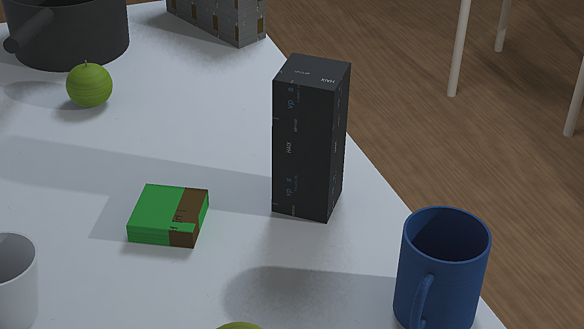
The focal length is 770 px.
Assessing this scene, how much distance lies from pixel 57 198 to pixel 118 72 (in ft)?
1.086

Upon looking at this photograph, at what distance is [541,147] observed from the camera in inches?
87.84

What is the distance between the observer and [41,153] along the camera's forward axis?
107.4 cm

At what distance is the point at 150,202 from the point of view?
0.949 meters

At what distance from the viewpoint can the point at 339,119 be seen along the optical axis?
90.4 cm

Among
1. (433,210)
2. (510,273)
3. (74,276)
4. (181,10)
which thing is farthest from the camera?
(510,273)

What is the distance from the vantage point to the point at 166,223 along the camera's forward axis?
3.008ft

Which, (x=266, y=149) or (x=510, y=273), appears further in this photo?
(x=510, y=273)

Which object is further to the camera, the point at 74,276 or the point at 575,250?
the point at 575,250

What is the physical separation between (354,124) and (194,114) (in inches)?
47.24

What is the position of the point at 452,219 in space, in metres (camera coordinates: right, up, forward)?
(0.171, -0.058, 0.824)

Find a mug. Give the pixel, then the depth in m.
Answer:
(437, 277), 0.761 m

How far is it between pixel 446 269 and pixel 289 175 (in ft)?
0.840

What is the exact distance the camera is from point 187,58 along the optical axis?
4.277 feet

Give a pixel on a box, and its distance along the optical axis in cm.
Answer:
(168, 216), 92.8 cm

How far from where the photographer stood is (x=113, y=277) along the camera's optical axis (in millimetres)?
880

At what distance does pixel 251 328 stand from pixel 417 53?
2.087 meters

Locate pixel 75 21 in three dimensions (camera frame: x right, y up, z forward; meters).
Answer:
(-0.340, 0.224, 1.211)

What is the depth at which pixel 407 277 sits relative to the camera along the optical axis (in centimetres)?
79.1
